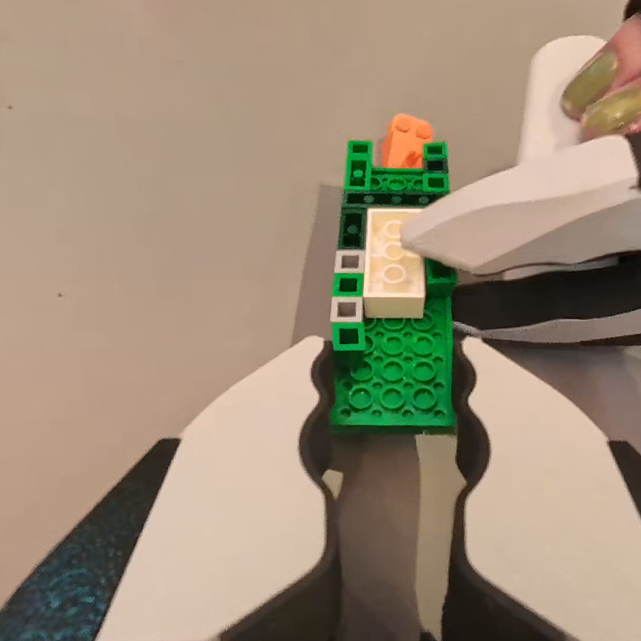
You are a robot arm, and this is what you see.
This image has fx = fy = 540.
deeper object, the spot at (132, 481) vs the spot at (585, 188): The spot at (585, 188).
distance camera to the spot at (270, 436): 0.095 m.
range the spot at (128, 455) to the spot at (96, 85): 0.118 m.
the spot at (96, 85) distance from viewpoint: 0.187 m.
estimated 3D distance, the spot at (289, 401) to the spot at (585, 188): 0.077 m.
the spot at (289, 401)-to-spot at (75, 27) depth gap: 0.092 m.
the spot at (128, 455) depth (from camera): 0.135 m.
